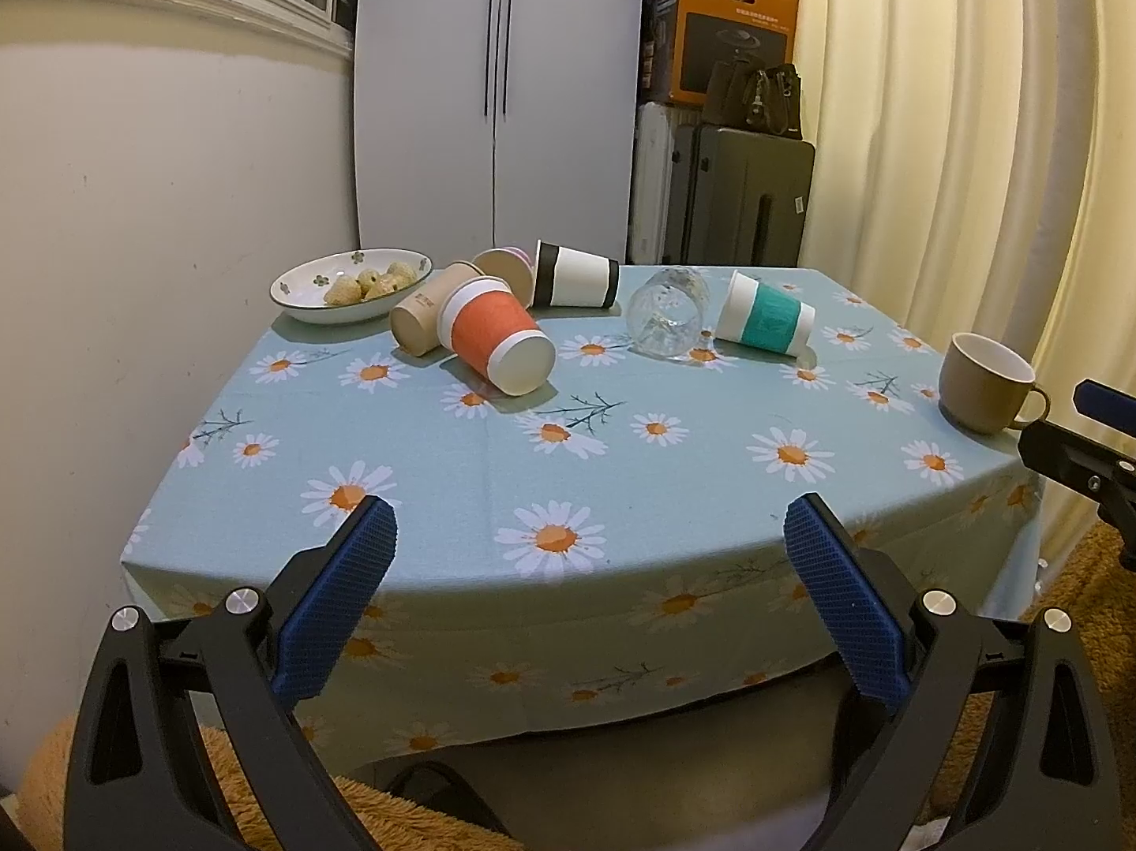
[request] What's the z-distance of the teal-sleeved cup at (x=759, y=316) from the camera?
[reply] Measured from the camera, the teal-sleeved cup at (x=759, y=316) is 44.6 cm away.
[request] What's the z-distance of the orange-sleeved paper cup at (x=483, y=323) from the camera?
[reply] Measured from the camera, the orange-sleeved paper cup at (x=483, y=323) is 37.3 cm away.
[request] What's the z-distance of the brown mug at (x=987, y=380) from the camera?
[reply] Measured from the camera, the brown mug at (x=987, y=380) is 32.4 cm away.
[request] What's the z-distance of the white wardrobe at (x=496, y=31) from the camera?
[reply] Measured from the camera, the white wardrobe at (x=496, y=31) is 135.5 cm away.
[request] What's the z-distance of the suitcase at (x=751, y=181) from the camera?
[reply] Measured from the camera, the suitcase at (x=751, y=181) is 127.3 cm away.
[request] Looking at the orange-sleeved paper cup at (x=483, y=323), how wide is it?
[reply] In reality, the orange-sleeved paper cup at (x=483, y=323) is 6.3 cm wide.
[request] how far is it the orange-sleeved paper cup at (x=483, y=323) to the teal-sleeved cup at (x=759, y=316)
[reply] From the orange-sleeved paper cup at (x=483, y=323) to the teal-sleeved cup at (x=759, y=316) it is 25.6 cm.
[request] I'm wondering how far the brown mug at (x=987, y=380) is from the white wardrobe at (x=496, y=31).
[reply] Taking depth into account, the white wardrobe at (x=496, y=31) and the brown mug at (x=987, y=380) are 168.4 cm apart.
